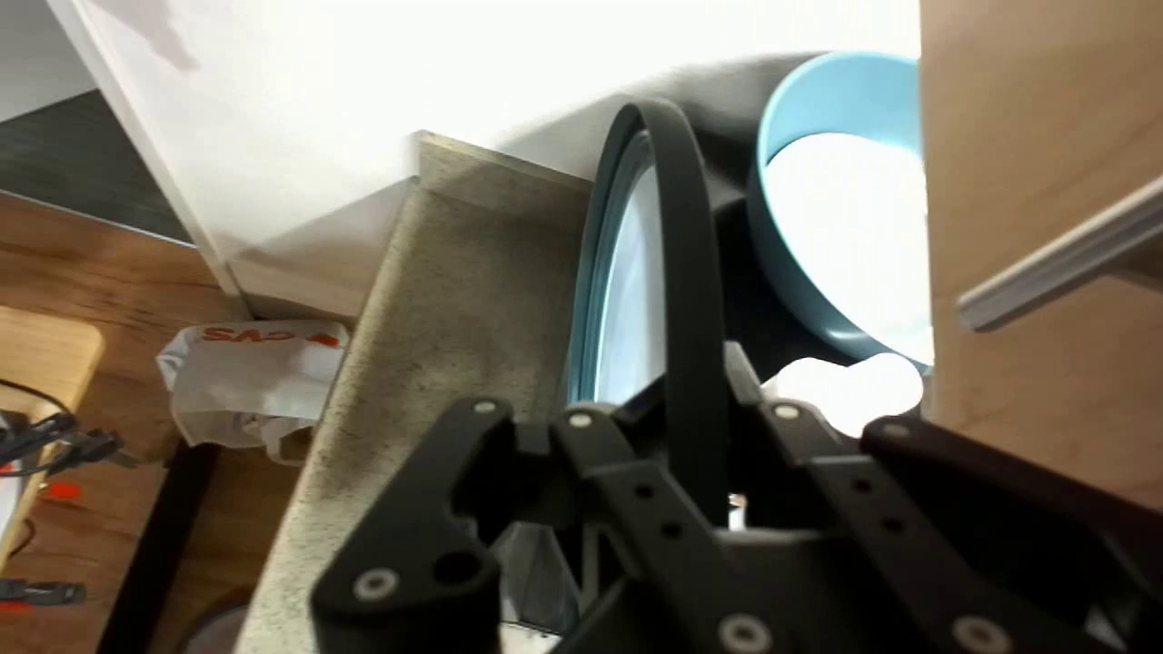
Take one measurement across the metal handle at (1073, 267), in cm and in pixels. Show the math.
Actual size ≈ 1.1 cm
Opposite edges: (1056, 239), (1083, 283)
Apparent size = √((1083 - 1056)² + (283 - 239)²) = 52 px
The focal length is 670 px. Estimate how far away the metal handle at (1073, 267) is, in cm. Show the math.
Distance = focal length · actual size / apparent size = 670 · 1.1 / 52 = 14.2 cm
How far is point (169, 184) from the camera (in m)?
1.058
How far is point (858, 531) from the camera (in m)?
0.089
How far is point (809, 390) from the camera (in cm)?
38.3
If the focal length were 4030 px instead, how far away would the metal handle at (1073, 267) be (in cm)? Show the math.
Distance = focal length · actual size / apparent size = 4030 · 1.1 / 52 = 85.2 cm
